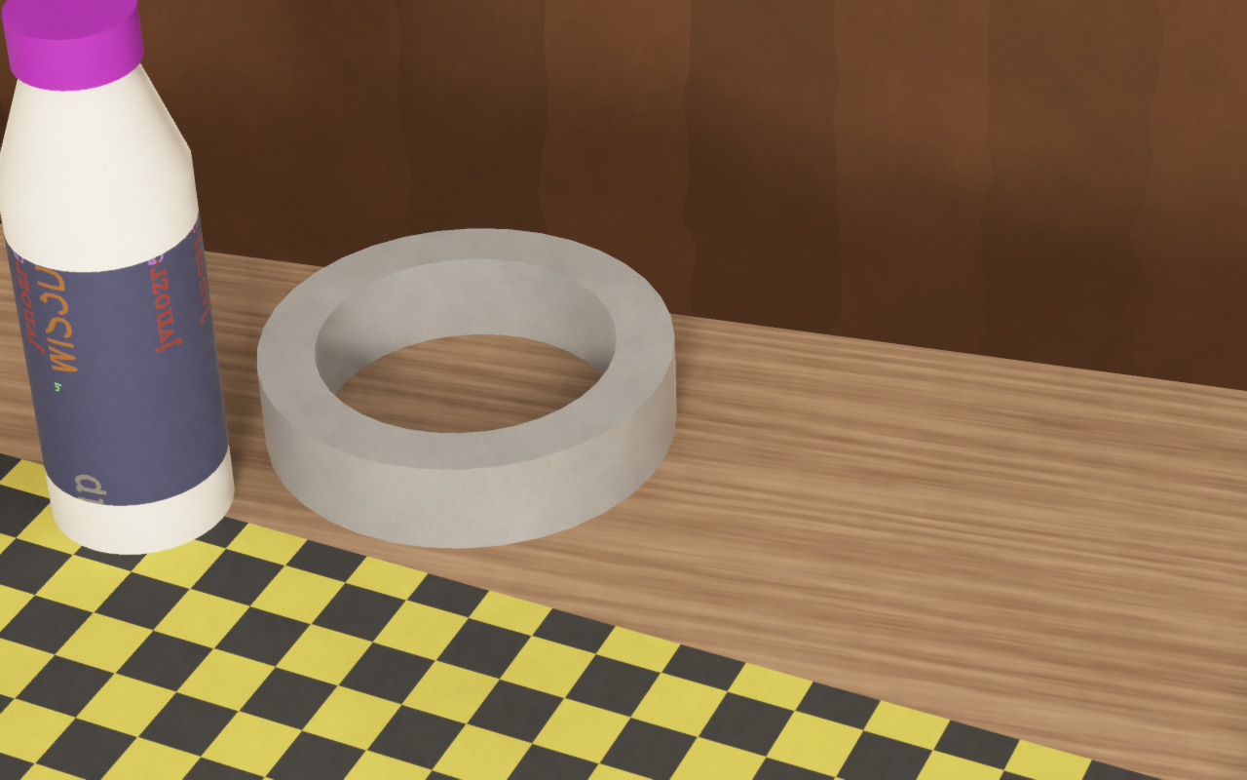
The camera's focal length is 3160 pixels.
> Need to know the nearer one: the bottle seen at column 110, row 284 or the point at column 1008, row 122.
bottle seen at column 110, row 284
> What is the depth value of the point at column 461, row 479? [centimeters] No need to be exact. Just the number.
75
> How far is the bottle seen at column 110, row 284 from the point at column 461, row 479? [centimeters] No need to be exact. Just the number.
10
> Judging from the image, how far is the point at column 548, row 337 from the point at column 694, row 111? [centimeters] No need to be exact. Just the number.
27
> How far is the point at column 551, row 391 away from the point at column 1008, row 122? [centimeters] No need to be exact. Just the number.
29
